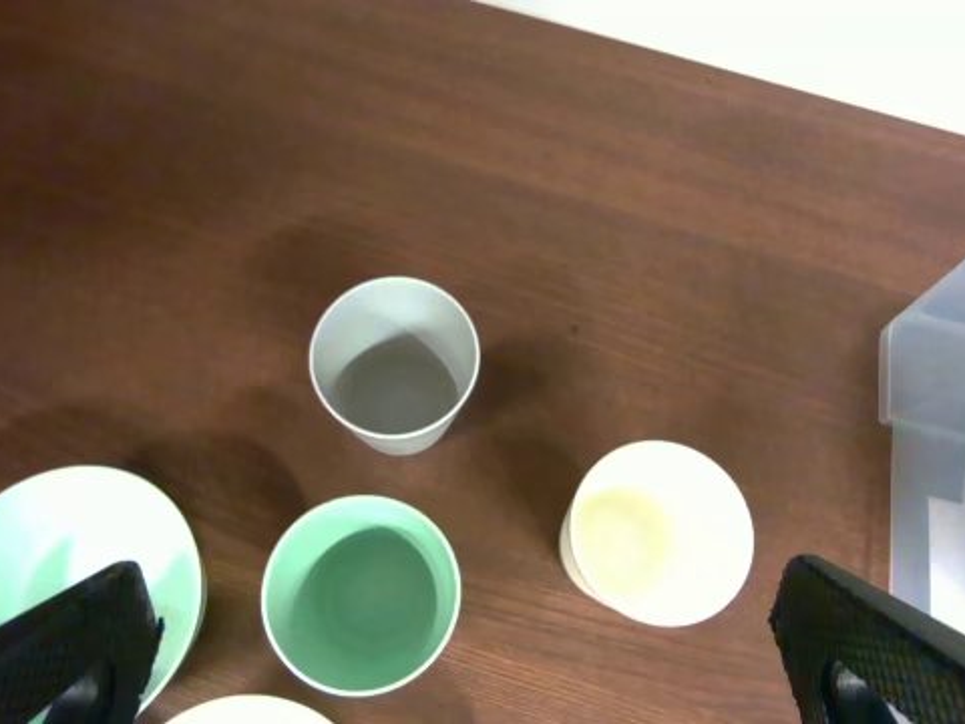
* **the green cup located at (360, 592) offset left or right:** left: 57 millimeters
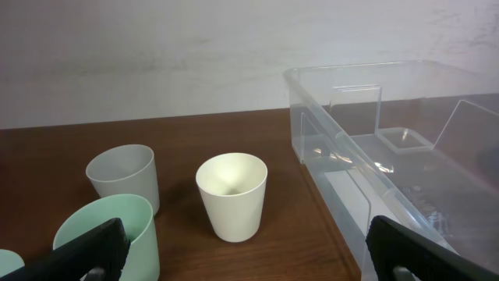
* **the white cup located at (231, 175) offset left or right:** left: 23 millimeters
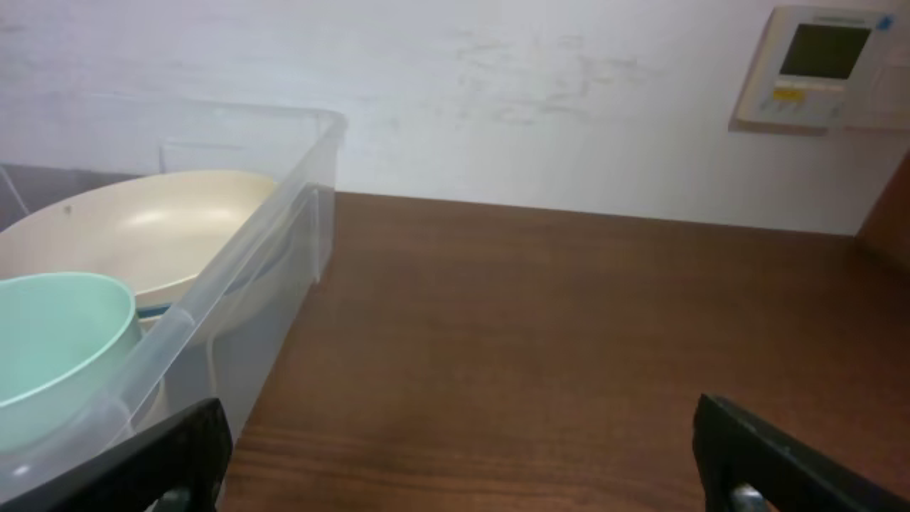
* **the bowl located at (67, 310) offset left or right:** left: 159 millimeters
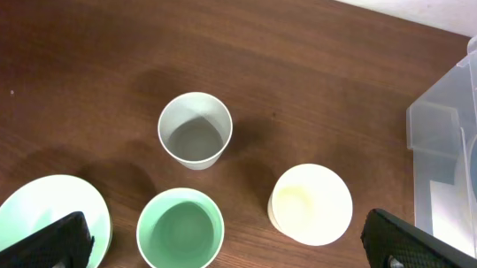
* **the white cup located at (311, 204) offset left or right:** right: 98 millimeters
